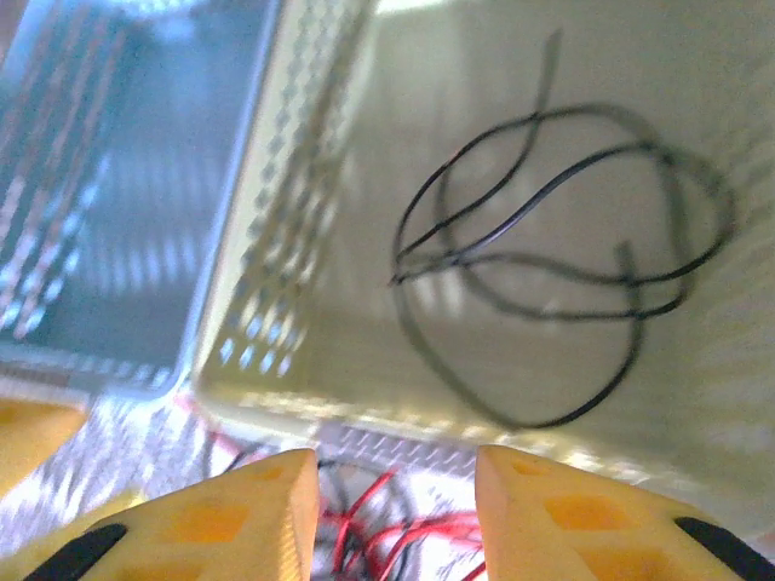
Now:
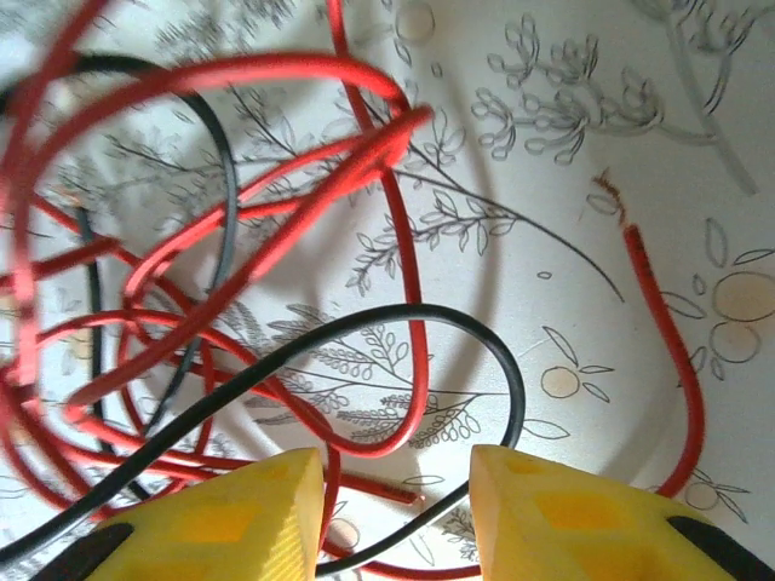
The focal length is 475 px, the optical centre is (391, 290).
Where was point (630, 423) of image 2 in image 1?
out of view
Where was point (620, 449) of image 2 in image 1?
out of view
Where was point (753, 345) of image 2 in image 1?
out of view
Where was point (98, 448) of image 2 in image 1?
out of view
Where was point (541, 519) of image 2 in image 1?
on the gripper
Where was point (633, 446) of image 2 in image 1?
out of view
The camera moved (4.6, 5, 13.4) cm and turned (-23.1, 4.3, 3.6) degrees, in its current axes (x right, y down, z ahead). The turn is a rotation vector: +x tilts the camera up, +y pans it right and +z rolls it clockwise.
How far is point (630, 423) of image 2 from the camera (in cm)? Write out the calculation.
In image 1: out of view, so can't triangulate
Estimated depth ≈ 10.8 cm
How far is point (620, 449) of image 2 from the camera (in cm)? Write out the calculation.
In image 1: out of view, so can't triangulate
Estimated depth ≈ 10.9 cm
